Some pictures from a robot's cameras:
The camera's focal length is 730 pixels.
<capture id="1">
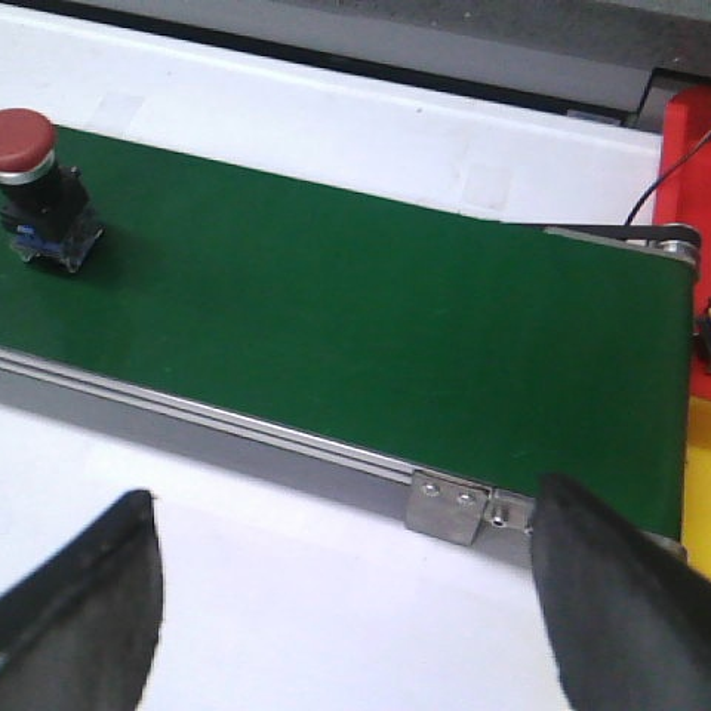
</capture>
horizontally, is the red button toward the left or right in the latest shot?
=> Left
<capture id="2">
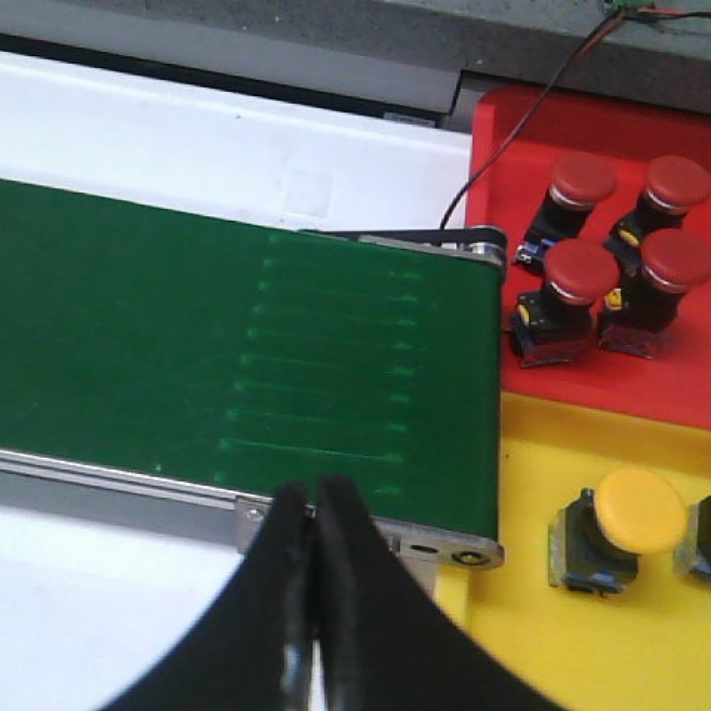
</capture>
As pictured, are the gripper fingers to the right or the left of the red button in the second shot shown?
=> Left
